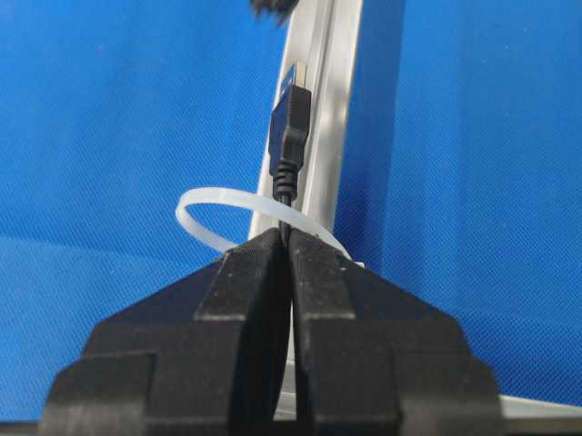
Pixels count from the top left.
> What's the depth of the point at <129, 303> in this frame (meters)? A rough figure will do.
0.22
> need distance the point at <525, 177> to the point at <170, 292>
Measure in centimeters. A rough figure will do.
20
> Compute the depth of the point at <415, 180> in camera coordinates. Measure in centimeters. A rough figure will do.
25
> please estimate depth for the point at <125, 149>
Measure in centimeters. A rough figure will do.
25
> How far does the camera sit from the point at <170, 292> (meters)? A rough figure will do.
0.10
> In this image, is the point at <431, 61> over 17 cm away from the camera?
yes
